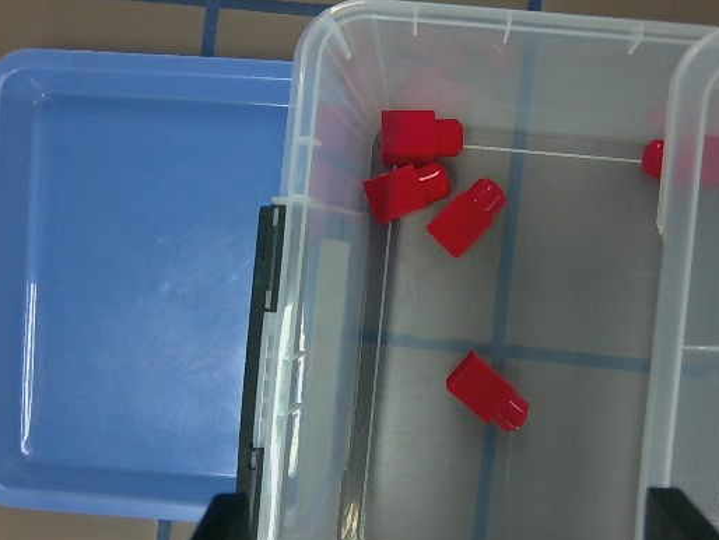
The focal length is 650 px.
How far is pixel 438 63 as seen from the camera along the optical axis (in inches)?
14.16

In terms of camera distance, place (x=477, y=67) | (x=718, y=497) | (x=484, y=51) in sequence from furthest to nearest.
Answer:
(x=718, y=497) > (x=477, y=67) > (x=484, y=51)

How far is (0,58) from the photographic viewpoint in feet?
1.674

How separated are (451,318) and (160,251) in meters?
0.226

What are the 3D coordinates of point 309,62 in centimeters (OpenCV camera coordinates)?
(-2.4, -10.2, 31.9)

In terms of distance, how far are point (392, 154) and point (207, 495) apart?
286 mm

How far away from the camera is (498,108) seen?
431 millimetres

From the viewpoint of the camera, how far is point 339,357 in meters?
0.415

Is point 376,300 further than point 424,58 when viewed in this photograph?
Yes

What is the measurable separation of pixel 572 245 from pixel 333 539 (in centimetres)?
28.0

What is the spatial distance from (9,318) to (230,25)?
0.276 metres

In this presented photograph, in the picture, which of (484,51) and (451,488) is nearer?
(484,51)

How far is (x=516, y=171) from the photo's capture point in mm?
472

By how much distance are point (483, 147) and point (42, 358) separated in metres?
0.372

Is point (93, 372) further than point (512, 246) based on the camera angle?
Yes

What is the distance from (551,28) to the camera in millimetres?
303

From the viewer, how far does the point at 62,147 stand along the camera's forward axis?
1.661ft

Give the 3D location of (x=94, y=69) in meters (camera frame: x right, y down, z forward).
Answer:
(-0.191, -0.145, 0.479)

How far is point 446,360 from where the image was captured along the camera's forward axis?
481 mm

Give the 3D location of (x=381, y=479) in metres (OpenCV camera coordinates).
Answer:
(0.016, 0.157, 0.488)

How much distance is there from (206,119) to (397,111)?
0.149 m

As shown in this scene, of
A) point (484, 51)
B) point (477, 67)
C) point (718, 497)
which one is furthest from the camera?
point (718, 497)

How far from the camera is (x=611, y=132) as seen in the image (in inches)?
17.62
